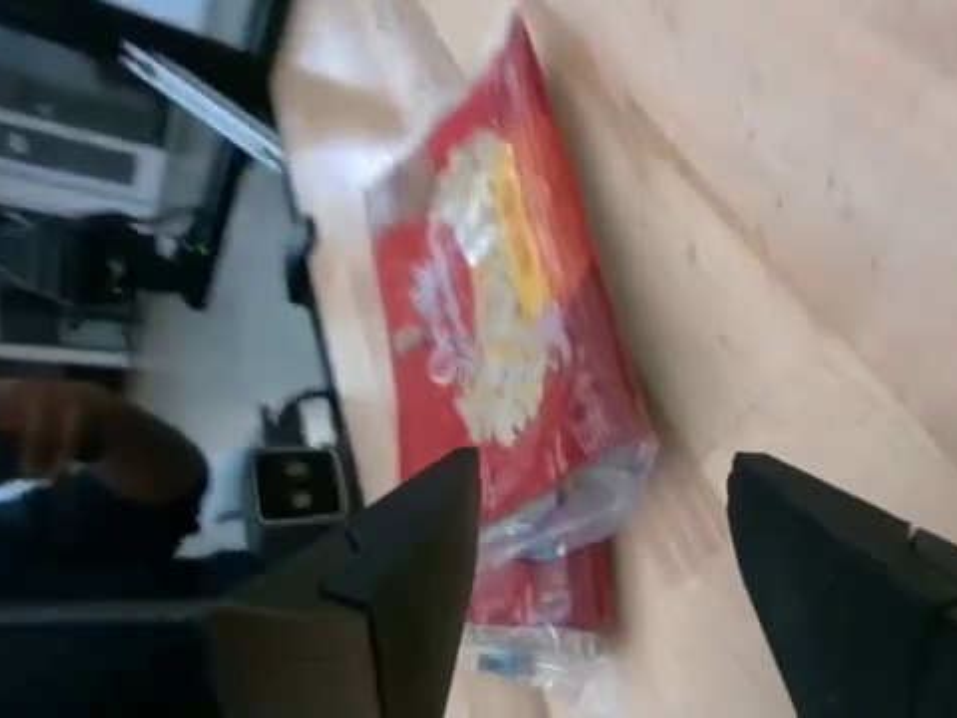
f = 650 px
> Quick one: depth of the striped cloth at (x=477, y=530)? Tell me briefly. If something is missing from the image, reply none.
none
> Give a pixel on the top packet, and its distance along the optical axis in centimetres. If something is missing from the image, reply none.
(x=495, y=342), 20.2 cm
